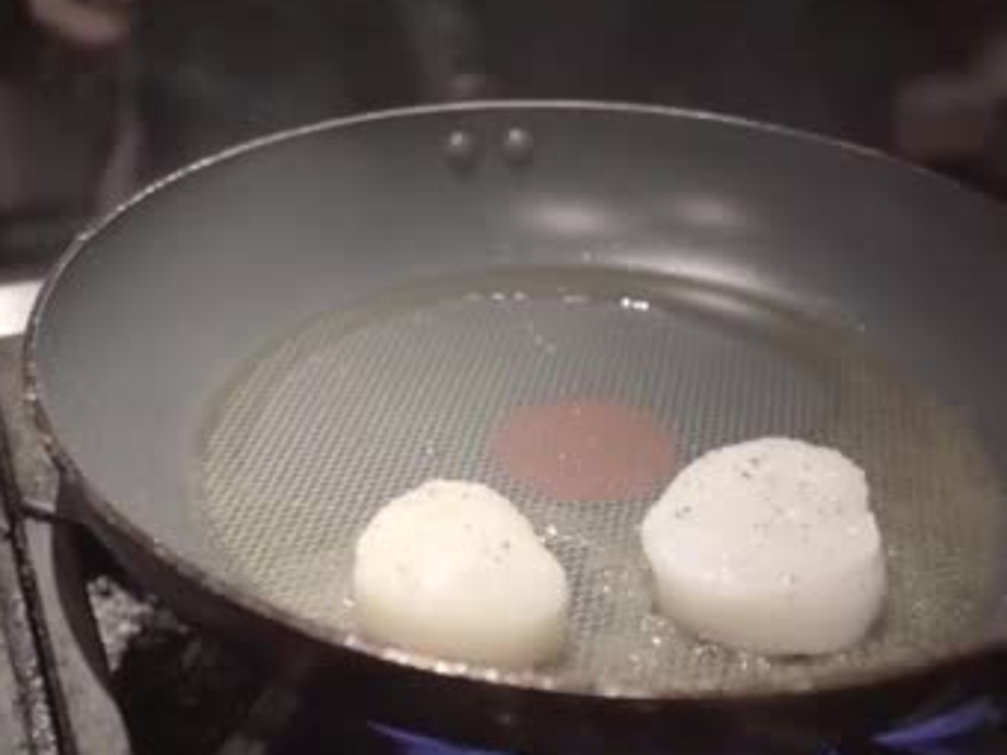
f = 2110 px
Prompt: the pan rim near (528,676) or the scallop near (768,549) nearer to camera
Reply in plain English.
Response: Should be the pan rim.

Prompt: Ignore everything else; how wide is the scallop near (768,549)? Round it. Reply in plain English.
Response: It measures about 5 cm.

